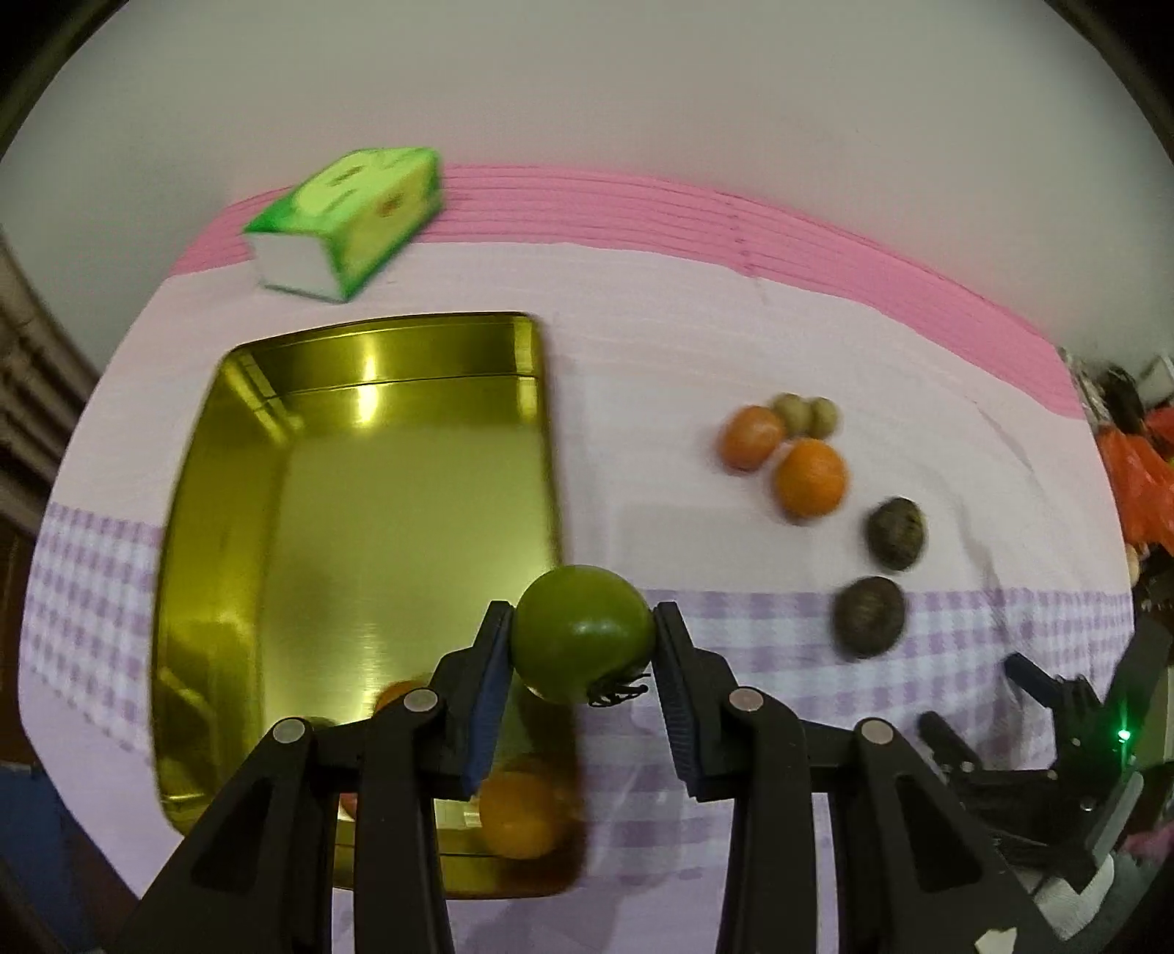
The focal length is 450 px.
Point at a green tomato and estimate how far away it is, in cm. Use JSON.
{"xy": [579, 630], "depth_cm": 10.0}
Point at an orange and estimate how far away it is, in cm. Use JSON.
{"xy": [517, 815], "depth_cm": 12.7}
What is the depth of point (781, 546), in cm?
21.8
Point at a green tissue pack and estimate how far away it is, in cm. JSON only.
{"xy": [348, 219], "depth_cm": 21.9}
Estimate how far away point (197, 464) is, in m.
0.157
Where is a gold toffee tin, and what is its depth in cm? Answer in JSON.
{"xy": [352, 470], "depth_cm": 20.7}
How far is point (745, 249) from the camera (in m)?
0.331
